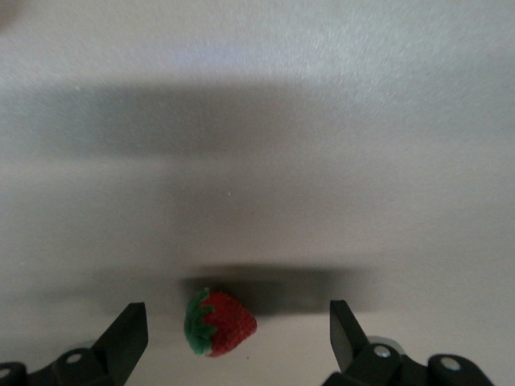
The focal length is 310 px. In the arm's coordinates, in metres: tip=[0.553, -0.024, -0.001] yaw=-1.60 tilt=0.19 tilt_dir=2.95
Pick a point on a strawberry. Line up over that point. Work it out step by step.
Strawberry: pixel (219, 323)
Going straight down, the gripper lands at: (239, 307)
Gap right in the image ~ -0.008 m
Gap up in the image ~ 0.003 m
Image right, in the arm's axes = (cos(yaw), sin(yaw)) = (cos(-1.60), sin(-1.60)) = (-0.029, -1.000)
Image up, in the arm's axes = (-sin(yaw), cos(yaw)) = (1.000, -0.029)
Move = gap right * image right + gap up * image up = -0.008 * (-0.029, -1.000) + 0.003 * (1.000, -0.029) = (0.003, 0.008) m
Goal = tip + move = (0.553, -0.024) + (0.003, 0.008) = (0.556, -0.016) m
Length of the move = sqrt(0.003**2 + 0.008**2) = 0.009 m
Lined up already (within 0.02 m)? 0.009 < 0.02, so yes
